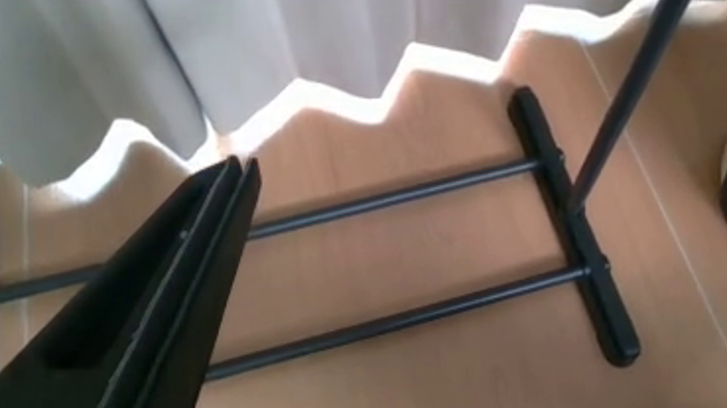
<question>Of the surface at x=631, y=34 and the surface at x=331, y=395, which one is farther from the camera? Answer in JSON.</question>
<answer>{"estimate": "surface at x=631, y=34"}</answer>
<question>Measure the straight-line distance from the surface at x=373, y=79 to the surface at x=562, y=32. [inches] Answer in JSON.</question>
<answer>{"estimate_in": 12.7}</answer>
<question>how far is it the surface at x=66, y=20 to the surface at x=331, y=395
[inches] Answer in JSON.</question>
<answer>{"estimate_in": 20.2}</answer>
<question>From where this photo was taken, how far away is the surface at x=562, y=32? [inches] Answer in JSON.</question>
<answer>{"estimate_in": 38.8}</answer>
